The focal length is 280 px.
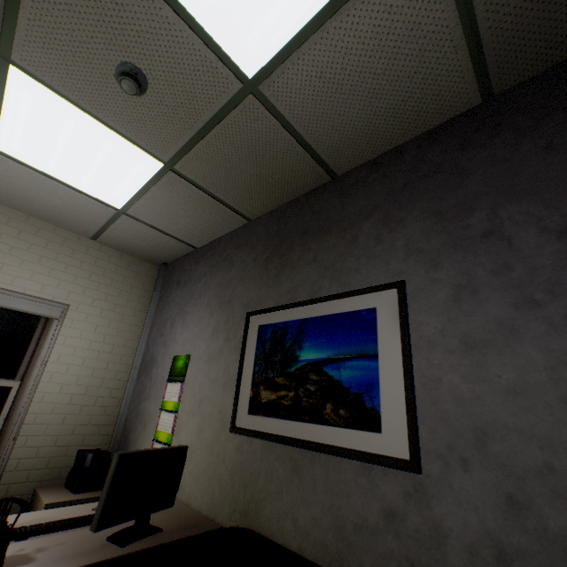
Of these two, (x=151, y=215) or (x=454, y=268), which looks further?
(x=151, y=215)

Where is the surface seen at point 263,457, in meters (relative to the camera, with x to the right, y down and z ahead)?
(-0.13, 1.09, 1.78)

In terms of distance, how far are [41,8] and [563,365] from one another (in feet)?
9.12

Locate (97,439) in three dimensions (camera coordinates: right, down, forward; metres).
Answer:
(-2.11, 1.77, 3.20)

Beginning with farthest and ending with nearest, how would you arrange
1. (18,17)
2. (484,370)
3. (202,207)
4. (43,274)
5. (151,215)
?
1. (43,274)
2. (151,215)
3. (202,207)
4. (18,17)
5. (484,370)

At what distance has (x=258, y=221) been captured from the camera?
278 cm

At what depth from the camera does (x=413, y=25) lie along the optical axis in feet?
4.34

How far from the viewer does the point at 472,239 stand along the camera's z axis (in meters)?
1.40

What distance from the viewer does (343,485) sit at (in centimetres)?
141

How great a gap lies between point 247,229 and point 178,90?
1342mm

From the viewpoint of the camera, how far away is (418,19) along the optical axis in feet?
4.28

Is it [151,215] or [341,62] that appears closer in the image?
[341,62]

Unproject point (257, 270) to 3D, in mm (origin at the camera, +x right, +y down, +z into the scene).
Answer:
(-232, -114, 2514)

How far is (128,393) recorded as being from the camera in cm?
331

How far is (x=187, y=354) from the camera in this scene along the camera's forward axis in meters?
2.81

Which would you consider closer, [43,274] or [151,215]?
[151,215]

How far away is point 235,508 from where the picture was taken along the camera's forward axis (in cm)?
179

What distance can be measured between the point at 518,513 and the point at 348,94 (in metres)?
2.05

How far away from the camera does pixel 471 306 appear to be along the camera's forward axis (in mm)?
1299

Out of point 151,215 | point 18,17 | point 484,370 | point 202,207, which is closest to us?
point 484,370

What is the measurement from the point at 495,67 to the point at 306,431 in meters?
2.19

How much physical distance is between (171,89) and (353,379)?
2.00m

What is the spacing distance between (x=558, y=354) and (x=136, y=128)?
262 centimetres
